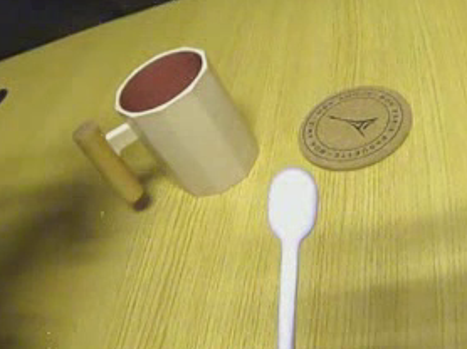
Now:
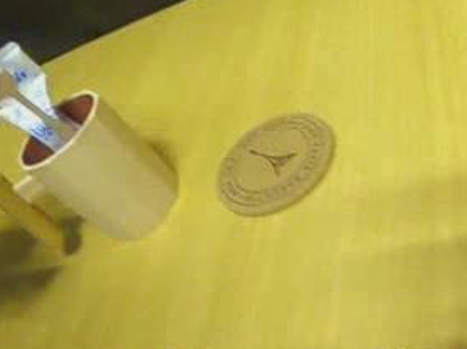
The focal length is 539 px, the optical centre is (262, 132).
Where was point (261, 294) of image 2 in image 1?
[370, 230]
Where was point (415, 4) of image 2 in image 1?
[461, 3]
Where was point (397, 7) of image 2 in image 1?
[444, 4]
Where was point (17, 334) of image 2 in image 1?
[85, 290]
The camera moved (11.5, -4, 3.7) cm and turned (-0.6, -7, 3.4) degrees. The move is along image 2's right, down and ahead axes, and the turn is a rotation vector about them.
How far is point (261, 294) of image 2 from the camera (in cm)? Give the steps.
Match in image 1: (370, 230)
Lens distortion: too large to triangulate
Estimated depth ≈ 29.2 cm
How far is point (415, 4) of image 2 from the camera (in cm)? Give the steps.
Match in image 1: (461, 3)
Lens distortion: too large to triangulate
Estimated depth ≈ 42.2 cm
